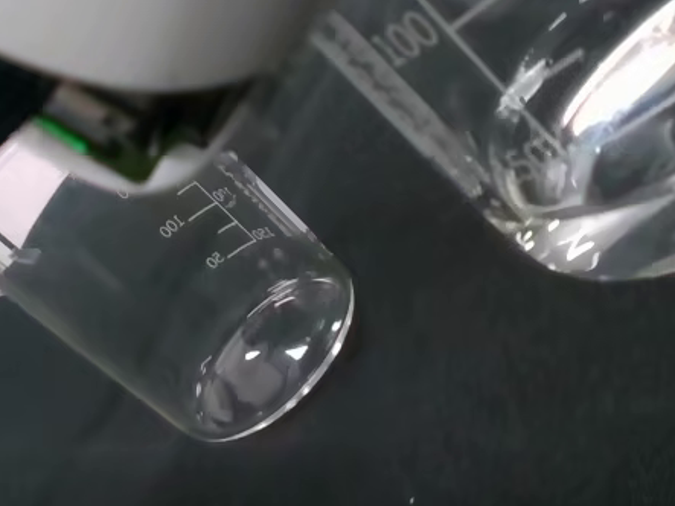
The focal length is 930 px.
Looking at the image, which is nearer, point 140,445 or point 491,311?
point 491,311

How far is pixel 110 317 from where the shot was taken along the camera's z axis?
0.222 m

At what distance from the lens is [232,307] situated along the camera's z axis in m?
0.235

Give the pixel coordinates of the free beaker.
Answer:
(215, 320)

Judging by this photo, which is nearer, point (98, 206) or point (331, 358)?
point (98, 206)

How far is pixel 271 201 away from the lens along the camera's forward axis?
0.243m

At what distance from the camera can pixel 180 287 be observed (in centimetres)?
22.7

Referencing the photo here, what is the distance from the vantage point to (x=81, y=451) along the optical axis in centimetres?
29.6

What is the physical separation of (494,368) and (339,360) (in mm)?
52

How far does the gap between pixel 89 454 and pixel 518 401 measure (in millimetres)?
159

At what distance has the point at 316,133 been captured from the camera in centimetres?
34.8

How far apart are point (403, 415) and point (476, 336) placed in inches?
0.93

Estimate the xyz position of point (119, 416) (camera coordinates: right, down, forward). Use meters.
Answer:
(-0.068, 0.051, 0.294)

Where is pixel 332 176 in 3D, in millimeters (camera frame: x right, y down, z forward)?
(-2, -26, 312)

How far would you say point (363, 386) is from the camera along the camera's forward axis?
220 mm

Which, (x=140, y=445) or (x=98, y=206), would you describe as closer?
(x=98, y=206)

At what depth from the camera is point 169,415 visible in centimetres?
24.3

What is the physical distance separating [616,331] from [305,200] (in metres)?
0.153
